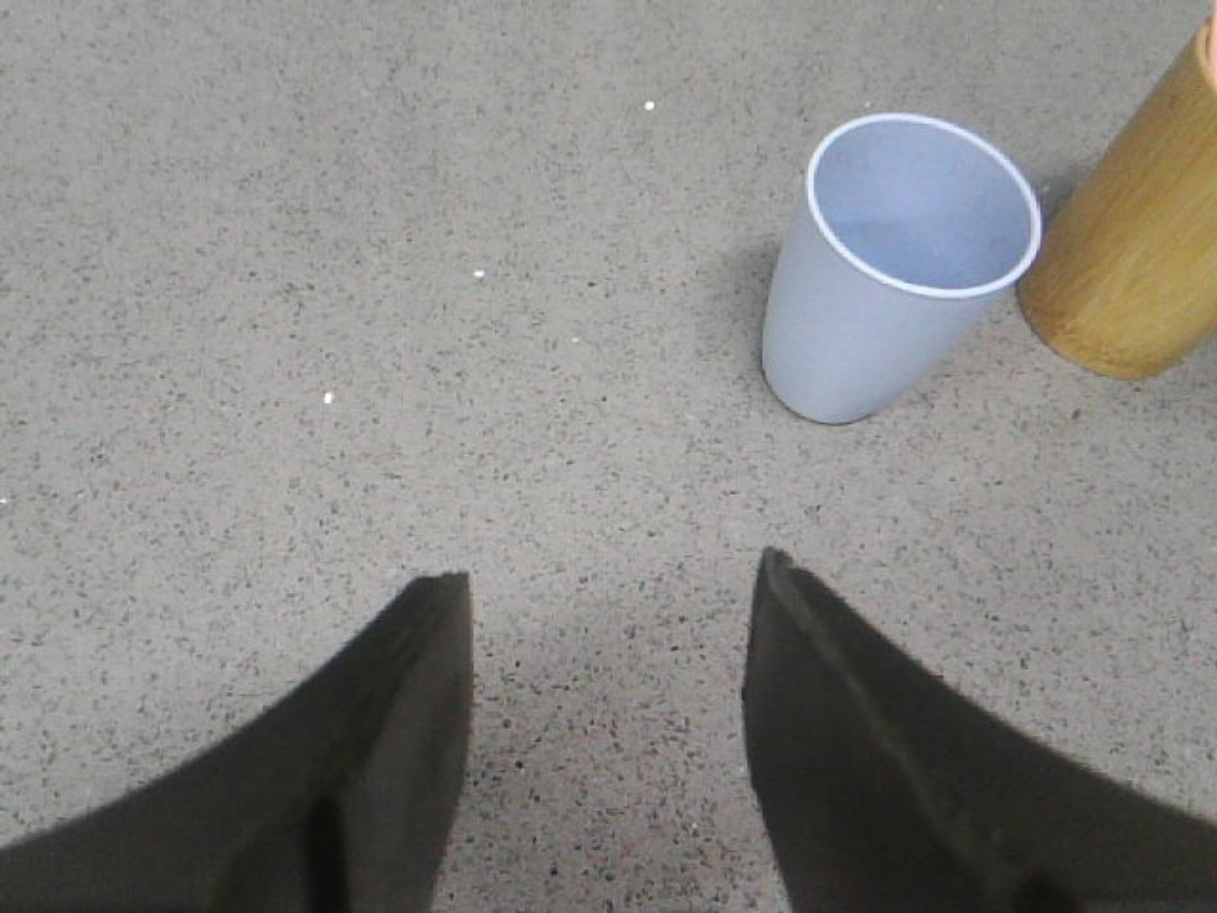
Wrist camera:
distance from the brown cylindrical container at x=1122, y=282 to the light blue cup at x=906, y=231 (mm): 91
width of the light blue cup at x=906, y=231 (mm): 70
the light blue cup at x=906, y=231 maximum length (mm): 114
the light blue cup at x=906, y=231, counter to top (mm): 107
